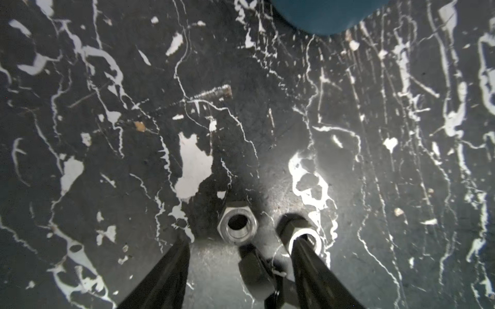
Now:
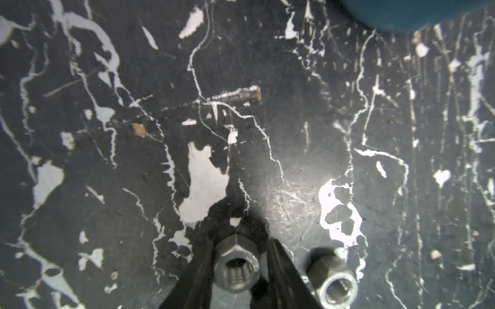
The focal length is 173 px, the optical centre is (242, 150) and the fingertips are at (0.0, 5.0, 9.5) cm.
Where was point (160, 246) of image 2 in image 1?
[161, 220]
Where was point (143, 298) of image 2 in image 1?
[149, 267]
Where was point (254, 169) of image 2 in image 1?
[232, 149]
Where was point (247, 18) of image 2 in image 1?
[215, 36]
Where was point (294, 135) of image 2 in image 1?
[261, 120]
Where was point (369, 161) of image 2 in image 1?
[326, 135]
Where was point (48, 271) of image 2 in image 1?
[72, 247]
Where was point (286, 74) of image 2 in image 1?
[249, 74]
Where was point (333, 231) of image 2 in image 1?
[305, 197]
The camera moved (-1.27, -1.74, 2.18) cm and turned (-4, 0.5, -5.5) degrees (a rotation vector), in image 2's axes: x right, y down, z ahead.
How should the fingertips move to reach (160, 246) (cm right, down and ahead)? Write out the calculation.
Same point in image 1: (161, 220)
Lens distortion: small
Without the rotation = (161, 220) rotated by (4, -0.5, 5.5) degrees = (155, 199)
Disparity in y = 199 - 246 = -47 px
Pixels from centre = 199 - 150 = 49 px
Depth = (focal length * move down - pixels from centre * move ahead) / disparity = (173 * (-1.74) - 49 * 2.18) / (-47) = (-301.02 - 106.82) / (-47) = -407.84 / (-47) = 8.7 cm
Right of the camera ≈ -4.1 cm
Down from the camera ≈ 4.5 cm
From the fingertips = (right, down, depth) - fingertips = (-4.1, 4.5, 8.7) - (0.0, 5.0, 9.5) = (-4.1, -0.5, -0.8) cm
Would the fingertips close on that exact spot? maybe
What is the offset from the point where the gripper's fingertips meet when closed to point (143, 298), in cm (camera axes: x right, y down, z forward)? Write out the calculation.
Same point in image 1: (149, 267)
Lens distortion: small
Without the rotation = (149, 267) rotated by (4, -0.5, 5.5) degrees = (141, 242)
Disparity in y = 242 - 298 = -56 px
Pixels from centre = 242 - 150 = 92 px
Depth = (focal length * move down - pixels from centre * move ahead) / disparity = (173 * (-1.74) - 92 * 2.18) / (-56) = (-301.02 - 200.56) / (-56) = -501.58 / (-56) = 9.0 cm
Right of the camera ≈ -5.1 cm
Down from the camera ≈ 7.2 cm
From the fingertips = (right, down, depth) - fingertips = (-5.1, 7.2, 9.0) - (0.0, 5.0, 9.5) = (-5.1, 2.2, -0.5) cm
Would the fingertips close on that exact spot? no
